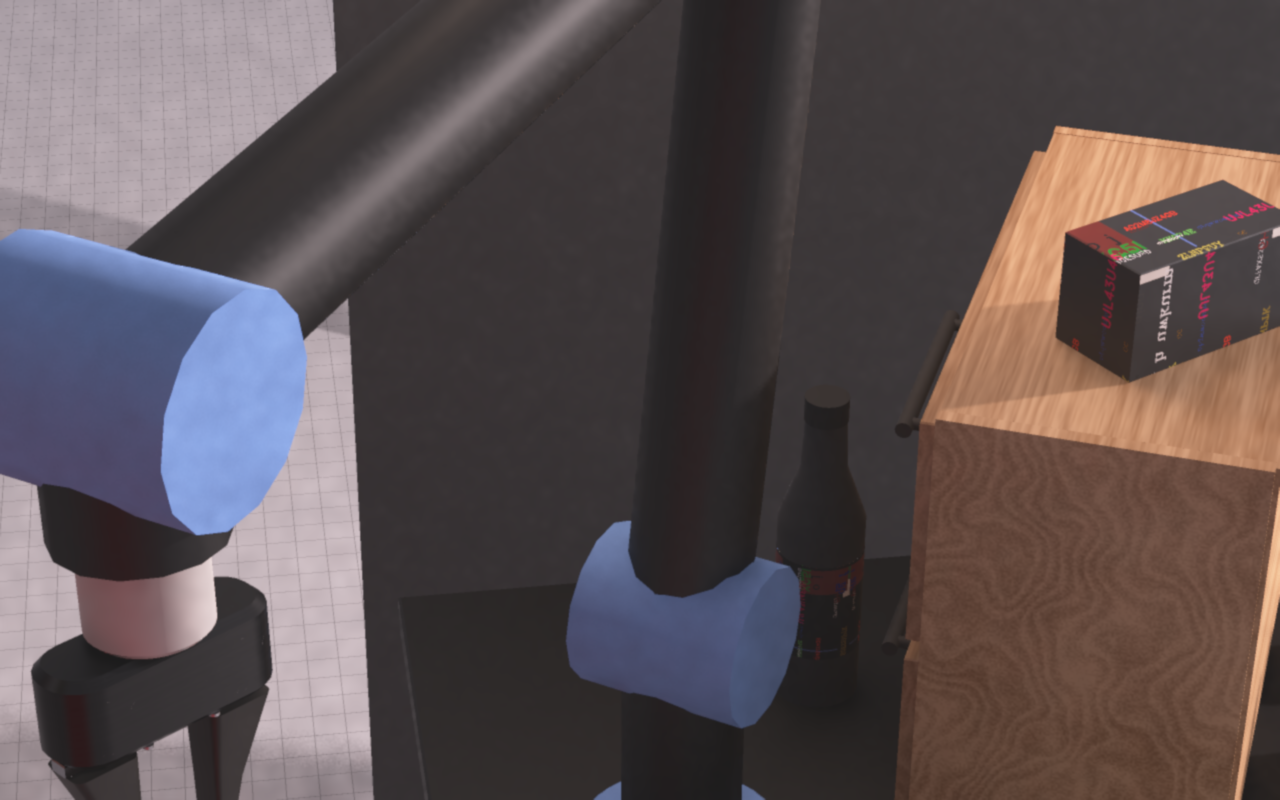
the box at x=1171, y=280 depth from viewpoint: 163 cm
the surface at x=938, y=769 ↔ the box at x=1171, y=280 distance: 34 cm
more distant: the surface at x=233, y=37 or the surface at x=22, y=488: the surface at x=233, y=37
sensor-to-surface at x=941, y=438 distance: 162 cm
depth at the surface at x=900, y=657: 201 cm
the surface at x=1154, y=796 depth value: 170 cm
